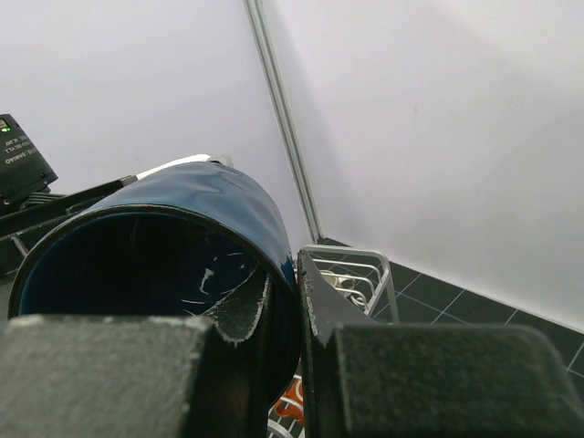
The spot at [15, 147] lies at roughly 9 inches from the camera.
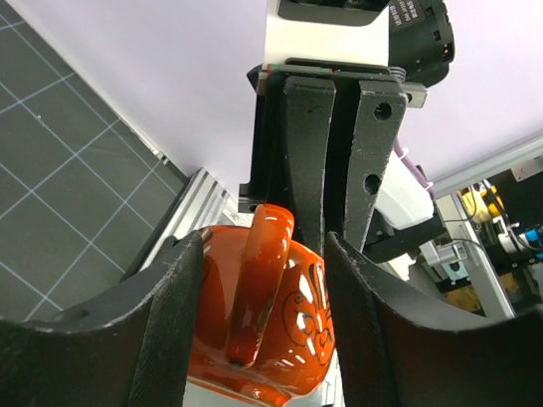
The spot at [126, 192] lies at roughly 27 inches from the camera.
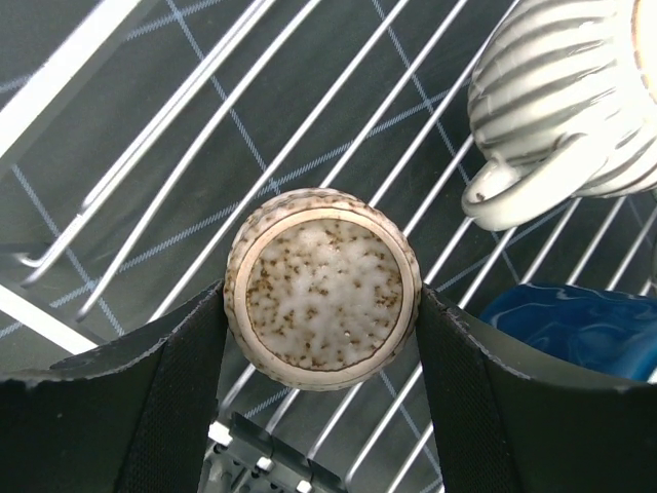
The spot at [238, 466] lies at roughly 6 inches from the camera.
